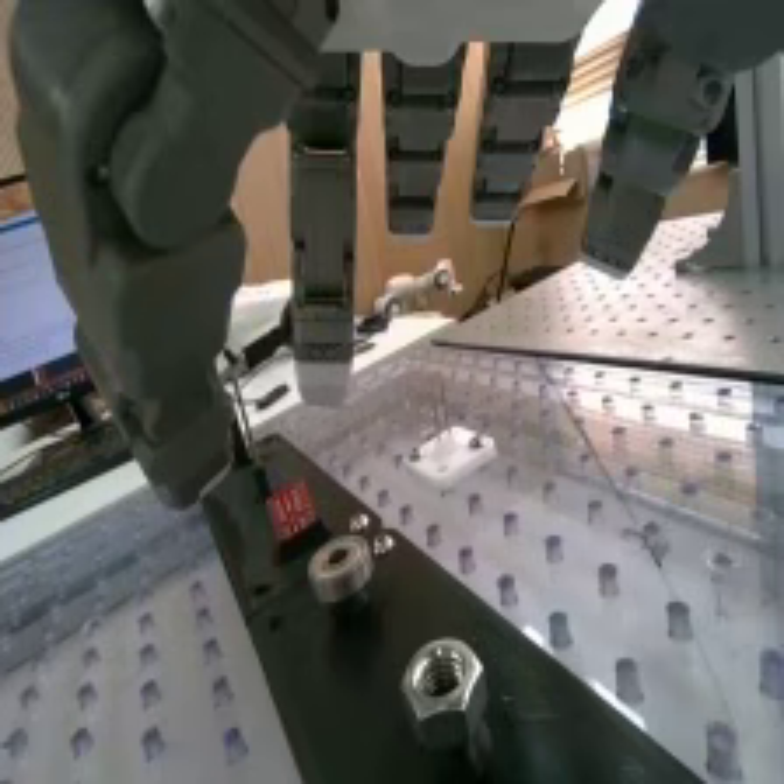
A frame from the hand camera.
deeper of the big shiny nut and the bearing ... bearing
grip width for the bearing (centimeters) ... 2.3
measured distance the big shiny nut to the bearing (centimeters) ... 5.6
